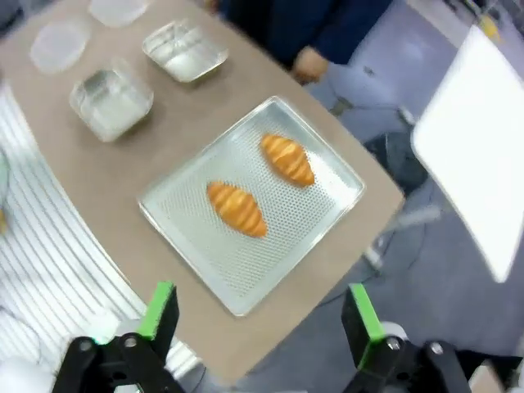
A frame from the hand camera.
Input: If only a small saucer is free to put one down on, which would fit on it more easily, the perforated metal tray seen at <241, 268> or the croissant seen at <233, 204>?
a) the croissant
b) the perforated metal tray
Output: a) the croissant
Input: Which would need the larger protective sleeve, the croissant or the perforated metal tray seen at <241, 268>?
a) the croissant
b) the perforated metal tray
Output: b) the perforated metal tray
